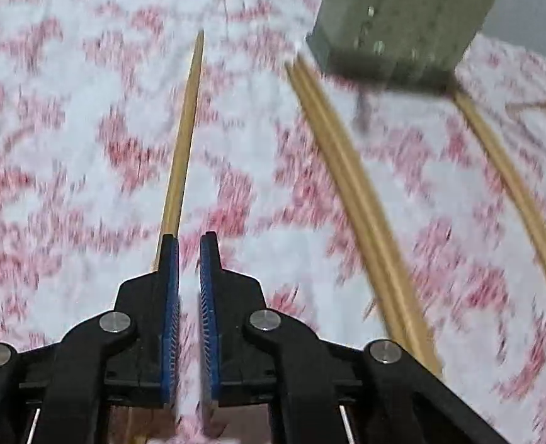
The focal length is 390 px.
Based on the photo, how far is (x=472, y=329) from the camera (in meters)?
0.187

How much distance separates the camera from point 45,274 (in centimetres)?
14.0

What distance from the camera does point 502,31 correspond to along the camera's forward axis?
5.188 ft

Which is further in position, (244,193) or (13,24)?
(13,24)

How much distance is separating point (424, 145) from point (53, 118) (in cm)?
24.1

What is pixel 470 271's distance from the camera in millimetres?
208

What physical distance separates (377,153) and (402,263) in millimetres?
77

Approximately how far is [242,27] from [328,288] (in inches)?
8.56

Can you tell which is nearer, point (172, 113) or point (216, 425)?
point (216, 425)

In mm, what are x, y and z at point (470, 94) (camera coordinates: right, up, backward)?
(199, 111, -332)

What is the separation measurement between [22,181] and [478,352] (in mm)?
247

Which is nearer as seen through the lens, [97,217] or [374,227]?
[97,217]

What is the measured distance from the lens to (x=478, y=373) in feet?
0.568

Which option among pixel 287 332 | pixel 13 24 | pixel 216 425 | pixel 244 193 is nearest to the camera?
pixel 287 332

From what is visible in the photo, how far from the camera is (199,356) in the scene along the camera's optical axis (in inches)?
5.68

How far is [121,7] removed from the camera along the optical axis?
10.19 inches

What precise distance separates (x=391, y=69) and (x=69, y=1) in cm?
27.1

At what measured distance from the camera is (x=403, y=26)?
9.75 inches

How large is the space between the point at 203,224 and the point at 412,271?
0.363 ft

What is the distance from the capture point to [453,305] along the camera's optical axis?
0.628 feet

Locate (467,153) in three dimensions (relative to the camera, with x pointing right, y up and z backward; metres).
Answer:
(0.152, 0.044, -0.271)

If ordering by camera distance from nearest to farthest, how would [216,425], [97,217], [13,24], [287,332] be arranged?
[287,332], [216,425], [97,217], [13,24]

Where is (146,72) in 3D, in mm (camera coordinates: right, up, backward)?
(-79, 94, -222)
